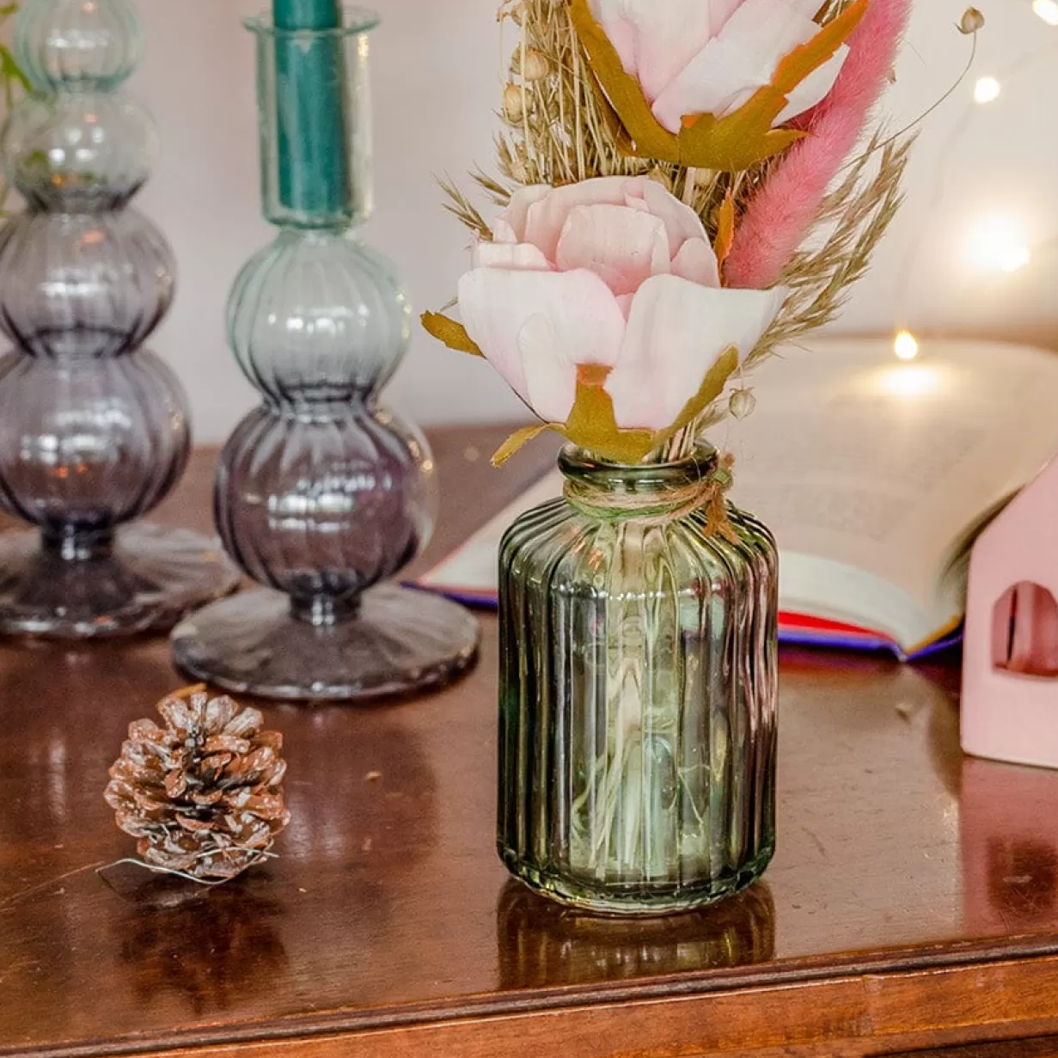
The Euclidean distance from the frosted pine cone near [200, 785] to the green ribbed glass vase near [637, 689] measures 4.5 inches.
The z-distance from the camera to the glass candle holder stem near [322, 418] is 34.7 inches.
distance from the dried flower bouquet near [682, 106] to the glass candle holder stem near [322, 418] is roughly 9.4 inches
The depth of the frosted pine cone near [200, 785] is 29.2 inches.
